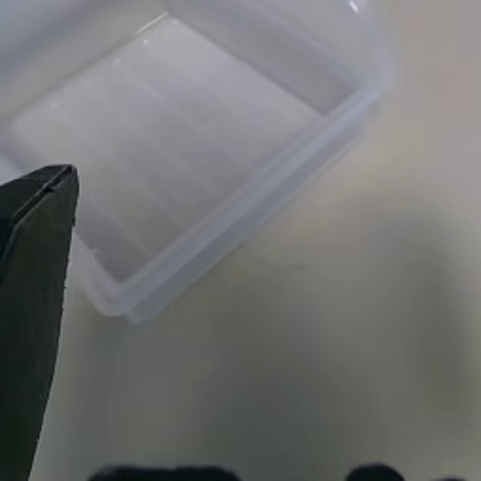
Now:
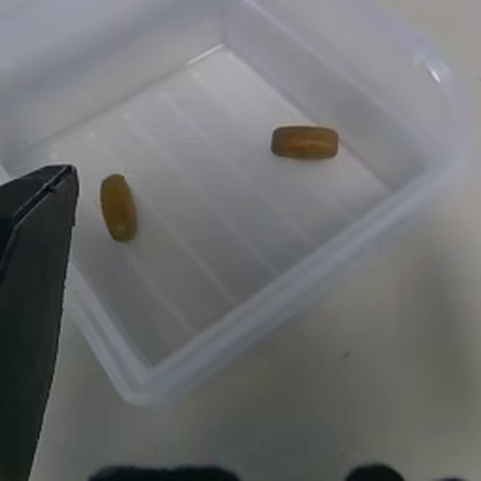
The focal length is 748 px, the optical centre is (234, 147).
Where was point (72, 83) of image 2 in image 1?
[32, 59]
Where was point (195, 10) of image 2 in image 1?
out of view
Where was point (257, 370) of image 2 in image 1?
[215, 283]
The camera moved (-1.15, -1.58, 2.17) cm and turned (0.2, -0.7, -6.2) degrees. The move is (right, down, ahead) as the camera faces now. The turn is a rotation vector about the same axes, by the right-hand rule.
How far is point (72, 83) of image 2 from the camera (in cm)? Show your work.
Match in image 1: (32, 59)
Lens distortion: small
Corrected for the turn = (32, 59) rotated by (-0.2, 0.7, 6.2) degrees = (52, 41)
Parallax in y = 41 - 83 = -42 px
Pixels from centre = 41 - 147 = -106 px
Depth = (focal length × move down - pixels from centre × move ahead) / parallax = (748 × (-1.58) - (-106) × 2.17) / (-42) = (-1181.84 - (-230.02)) / (-42) = -951.82 / (-42) = 22.7 cm
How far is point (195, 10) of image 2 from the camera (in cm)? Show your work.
Match in image 1: out of view, so can't triangulate
Depth ≈ 23.9 cm
